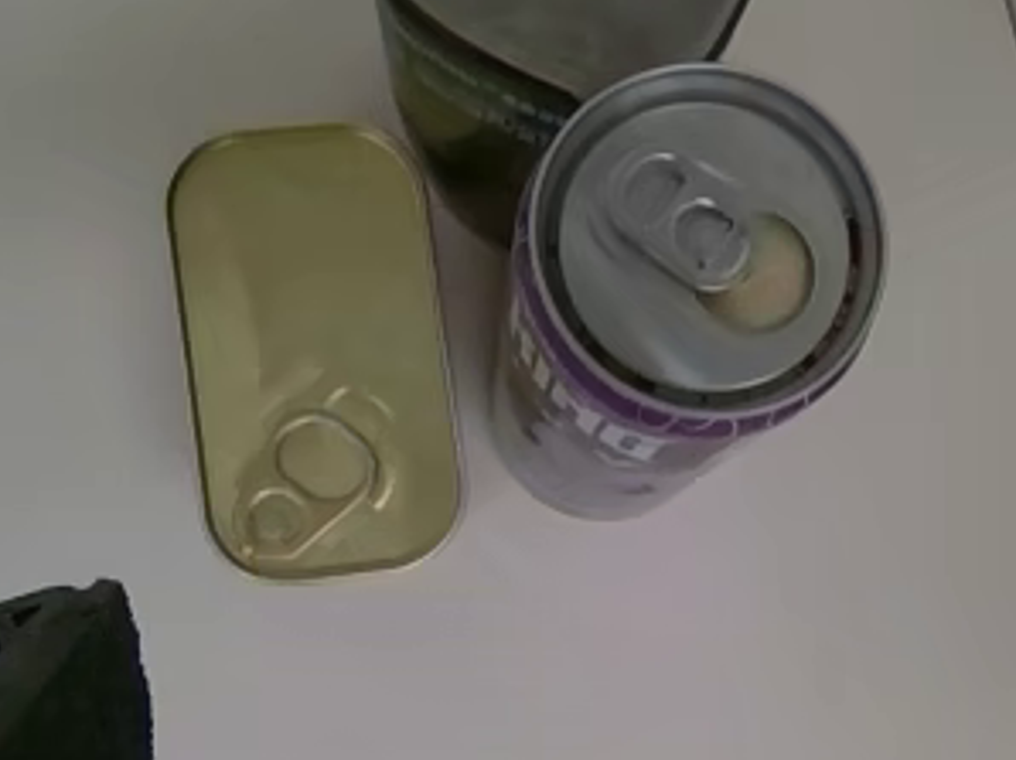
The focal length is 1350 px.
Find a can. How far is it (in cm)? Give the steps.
Pixel: (700, 233)
Opposite edges: (513, 273), (871, 321)
Size in pixels = √((871 - 513)² + (321 - 273)²) = 361 px
Physical size ≈ 5.5 cm
Depth = focal length · physical size / size in pixels = 1350 · 5.5 / 361 = 20.6 cm
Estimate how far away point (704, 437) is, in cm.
20.8
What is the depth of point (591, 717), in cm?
34.0
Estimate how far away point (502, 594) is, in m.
0.339
